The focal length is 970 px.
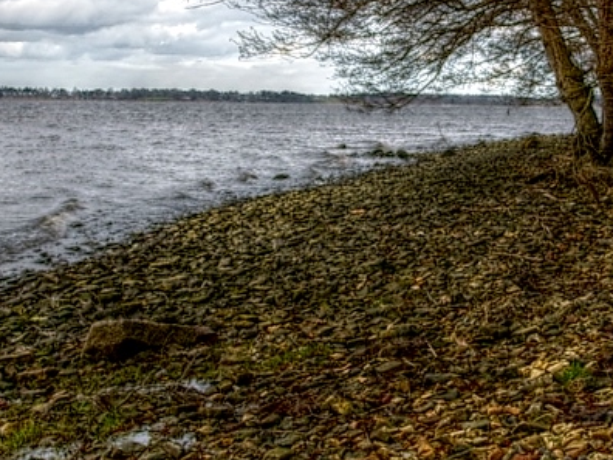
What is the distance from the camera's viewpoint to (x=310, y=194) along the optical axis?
69.9 feet

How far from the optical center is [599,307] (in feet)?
26.7

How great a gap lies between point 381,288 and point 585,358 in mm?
3795

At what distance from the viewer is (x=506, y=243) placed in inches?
467

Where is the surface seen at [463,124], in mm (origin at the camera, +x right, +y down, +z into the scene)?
(12574, -8401, 75884)

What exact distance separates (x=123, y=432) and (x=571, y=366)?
9.92ft

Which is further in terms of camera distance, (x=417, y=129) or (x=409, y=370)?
(x=417, y=129)

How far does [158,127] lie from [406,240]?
6454cm

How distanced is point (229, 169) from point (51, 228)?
14.4 metres

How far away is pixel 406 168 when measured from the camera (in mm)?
27868

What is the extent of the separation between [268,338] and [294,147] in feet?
125

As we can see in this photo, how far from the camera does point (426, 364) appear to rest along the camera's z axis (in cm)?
726

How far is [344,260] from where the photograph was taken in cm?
1221

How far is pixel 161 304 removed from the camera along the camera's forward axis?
10955 mm

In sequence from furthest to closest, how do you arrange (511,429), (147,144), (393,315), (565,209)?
(147,144), (565,209), (393,315), (511,429)

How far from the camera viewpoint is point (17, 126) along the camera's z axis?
77699 millimetres

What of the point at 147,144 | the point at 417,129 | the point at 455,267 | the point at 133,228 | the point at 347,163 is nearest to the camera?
the point at 455,267

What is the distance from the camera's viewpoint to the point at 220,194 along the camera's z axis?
24.9 metres

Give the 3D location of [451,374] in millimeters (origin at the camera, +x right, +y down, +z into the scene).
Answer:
(1049, 1036, 6916)

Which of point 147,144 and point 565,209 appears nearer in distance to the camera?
point 565,209

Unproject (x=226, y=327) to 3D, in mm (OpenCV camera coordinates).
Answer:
(-730, 918, 9348)

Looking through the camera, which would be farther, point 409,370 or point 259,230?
point 259,230

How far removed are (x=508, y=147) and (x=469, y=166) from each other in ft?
23.7
